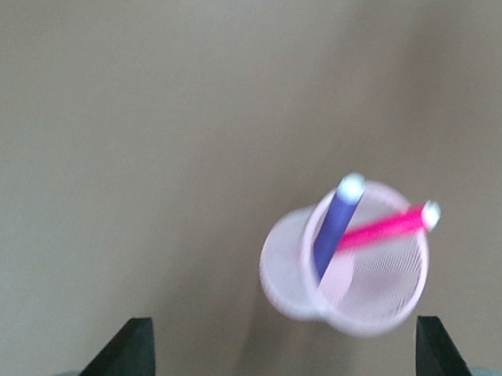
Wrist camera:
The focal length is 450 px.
| hand lateral shift for the pink pen | Right by 77 mm. |
| Image vertical correction to aim the fingers at the pink pen | Up. |
| fingertip plane to the pink pen | 114 mm. |
